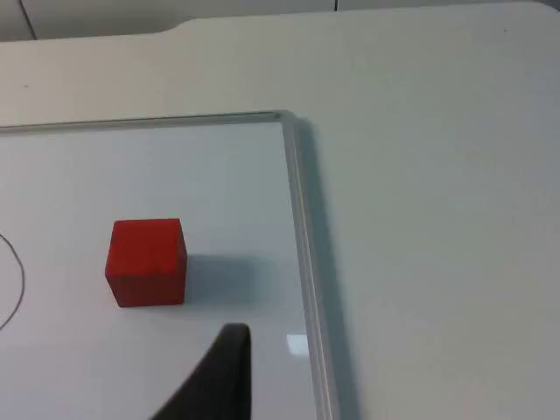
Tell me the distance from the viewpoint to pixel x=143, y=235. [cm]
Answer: 39.4
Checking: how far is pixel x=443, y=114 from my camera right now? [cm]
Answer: 58.0
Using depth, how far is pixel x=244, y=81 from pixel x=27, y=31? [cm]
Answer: 32.2
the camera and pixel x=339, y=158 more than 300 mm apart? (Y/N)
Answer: Y
